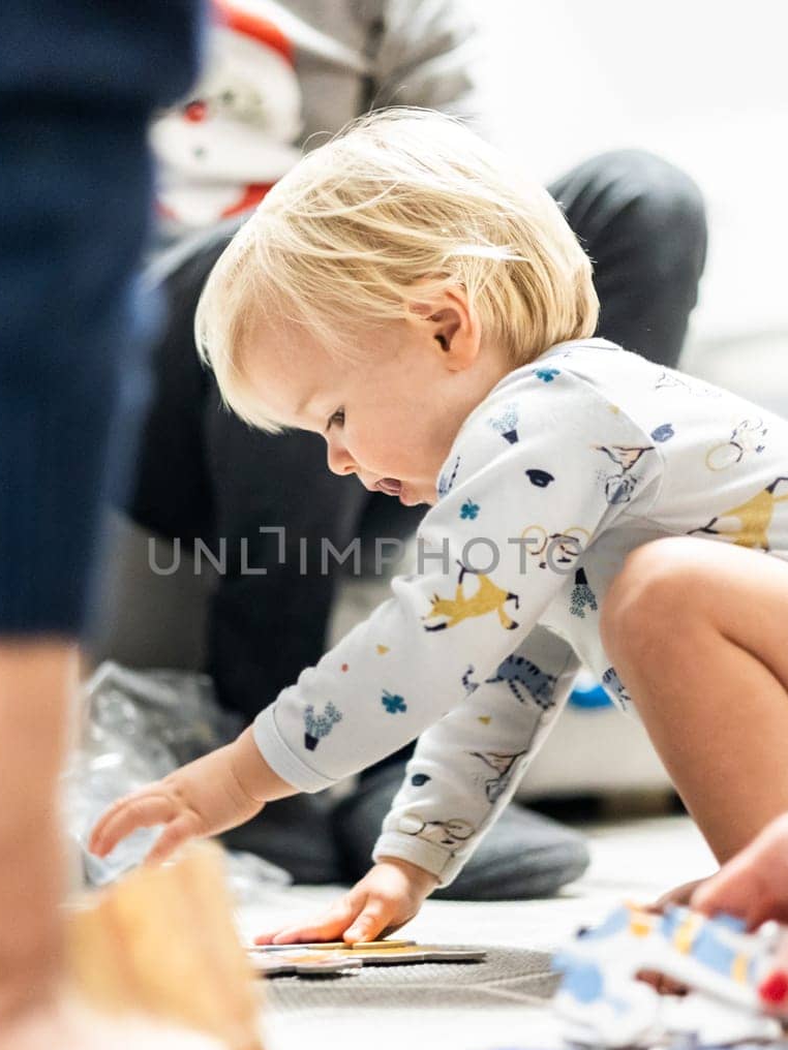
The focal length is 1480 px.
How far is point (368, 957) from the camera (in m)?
0.779
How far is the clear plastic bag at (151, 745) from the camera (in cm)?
135.0
